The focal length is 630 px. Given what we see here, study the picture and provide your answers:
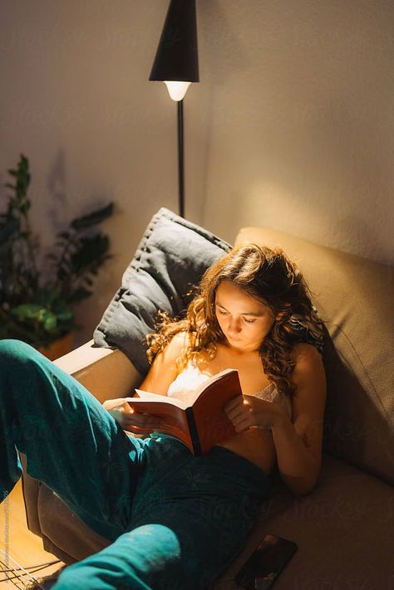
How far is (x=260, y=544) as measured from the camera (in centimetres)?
135

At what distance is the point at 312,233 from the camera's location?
1987 mm

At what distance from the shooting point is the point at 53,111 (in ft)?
7.43

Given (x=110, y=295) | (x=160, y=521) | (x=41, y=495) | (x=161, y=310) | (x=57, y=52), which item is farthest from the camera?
(x=110, y=295)

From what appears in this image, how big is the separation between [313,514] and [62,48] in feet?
5.62

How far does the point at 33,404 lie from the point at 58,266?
1.23 m

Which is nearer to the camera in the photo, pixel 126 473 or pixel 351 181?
pixel 126 473

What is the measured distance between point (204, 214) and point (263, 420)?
43.3 inches

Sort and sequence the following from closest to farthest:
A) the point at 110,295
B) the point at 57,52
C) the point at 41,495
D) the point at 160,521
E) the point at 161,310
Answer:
the point at 160,521
the point at 41,495
the point at 161,310
the point at 57,52
the point at 110,295

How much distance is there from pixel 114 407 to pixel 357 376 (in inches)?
24.2

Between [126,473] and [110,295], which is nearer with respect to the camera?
[126,473]

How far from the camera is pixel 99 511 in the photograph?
4.53 feet

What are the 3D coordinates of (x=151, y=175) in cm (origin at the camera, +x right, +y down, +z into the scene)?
(-17, -46, 241)

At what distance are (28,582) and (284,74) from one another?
1641mm

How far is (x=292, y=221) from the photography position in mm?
2033

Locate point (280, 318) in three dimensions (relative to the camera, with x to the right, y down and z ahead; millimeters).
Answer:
(207, 58, 1558)

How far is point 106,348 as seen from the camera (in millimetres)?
1717

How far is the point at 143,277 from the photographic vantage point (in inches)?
71.4

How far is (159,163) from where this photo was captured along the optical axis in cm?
239

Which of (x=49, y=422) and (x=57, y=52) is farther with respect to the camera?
(x=57, y=52)

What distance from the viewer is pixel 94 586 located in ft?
3.47

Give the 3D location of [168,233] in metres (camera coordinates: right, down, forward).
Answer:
(-0.08, -0.18, 1.86)

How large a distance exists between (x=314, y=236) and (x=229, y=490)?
2.96 feet
